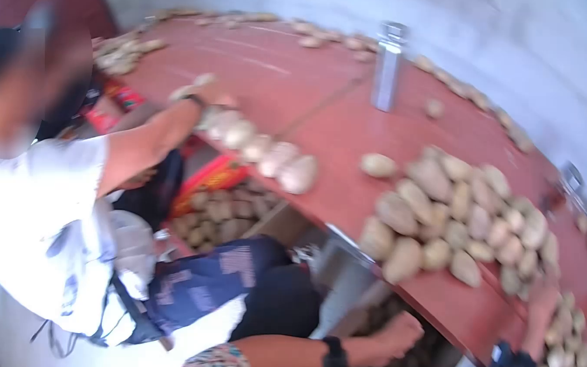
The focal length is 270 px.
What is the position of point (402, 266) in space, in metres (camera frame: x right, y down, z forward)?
(0.184, 0.129, 0.405)

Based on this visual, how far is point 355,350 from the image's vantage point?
0.308 meters

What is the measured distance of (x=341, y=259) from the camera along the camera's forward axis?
0.862 m

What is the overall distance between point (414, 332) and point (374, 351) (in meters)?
0.088

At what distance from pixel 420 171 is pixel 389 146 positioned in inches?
6.08

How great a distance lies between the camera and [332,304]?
2.532ft

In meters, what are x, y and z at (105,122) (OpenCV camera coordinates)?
(-0.943, -0.364, 1.117)

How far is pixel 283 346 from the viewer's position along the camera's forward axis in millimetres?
296

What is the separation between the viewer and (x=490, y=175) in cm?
43.4

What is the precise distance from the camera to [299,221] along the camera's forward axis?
719 mm

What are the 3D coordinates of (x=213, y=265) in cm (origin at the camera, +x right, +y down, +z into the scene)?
(-14.2, 14.4, 44.5)

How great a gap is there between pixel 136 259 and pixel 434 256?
580mm

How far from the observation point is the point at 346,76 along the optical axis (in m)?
0.811

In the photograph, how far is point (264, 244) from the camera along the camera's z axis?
45.9 cm

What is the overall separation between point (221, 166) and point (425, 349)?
834 mm

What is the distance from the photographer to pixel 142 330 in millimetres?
450
